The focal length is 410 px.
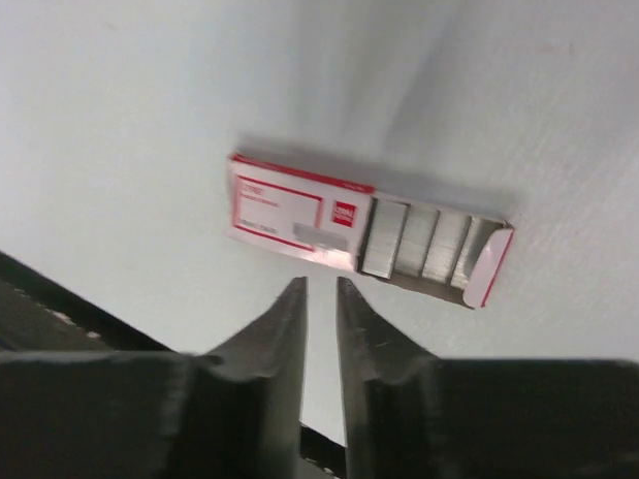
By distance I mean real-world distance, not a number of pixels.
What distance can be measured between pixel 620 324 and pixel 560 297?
1.02 inches

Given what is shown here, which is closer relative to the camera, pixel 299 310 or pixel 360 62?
pixel 299 310

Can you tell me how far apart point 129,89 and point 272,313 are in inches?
6.15

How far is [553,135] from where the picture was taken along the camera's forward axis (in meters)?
0.15

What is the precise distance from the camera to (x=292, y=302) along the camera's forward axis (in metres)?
0.11

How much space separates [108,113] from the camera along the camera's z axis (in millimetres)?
209

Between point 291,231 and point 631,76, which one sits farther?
point 291,231

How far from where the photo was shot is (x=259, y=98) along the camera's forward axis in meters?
0.18

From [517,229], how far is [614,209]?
34 mm

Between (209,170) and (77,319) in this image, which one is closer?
(209,170)

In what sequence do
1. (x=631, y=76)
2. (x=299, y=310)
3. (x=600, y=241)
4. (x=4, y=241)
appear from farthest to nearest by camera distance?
1. (x=4, y=241)
2. (x=600, y=241)
3. (x=631, y=76)
4. (x=299, y=310)

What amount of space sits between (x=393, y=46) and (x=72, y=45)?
161 millimetres

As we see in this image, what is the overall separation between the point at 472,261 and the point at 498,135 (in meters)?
0.05

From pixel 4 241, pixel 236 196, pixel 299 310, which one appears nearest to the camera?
pixel 299 310

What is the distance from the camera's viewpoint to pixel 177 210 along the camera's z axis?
0.22 meters

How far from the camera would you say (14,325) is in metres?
0.30

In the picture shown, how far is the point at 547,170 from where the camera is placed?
0.499ft

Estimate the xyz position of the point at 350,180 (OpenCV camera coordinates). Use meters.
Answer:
(0.014, -0.026, 0.179)

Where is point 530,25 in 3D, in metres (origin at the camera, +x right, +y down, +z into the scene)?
(0.073, -0.074, 0.138)

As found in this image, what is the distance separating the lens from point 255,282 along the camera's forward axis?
218mm

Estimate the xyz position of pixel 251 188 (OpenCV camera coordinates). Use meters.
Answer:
(-0.031, -0.023, 0.185)

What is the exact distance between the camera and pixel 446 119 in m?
0.16

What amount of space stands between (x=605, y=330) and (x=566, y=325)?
0.01 metres
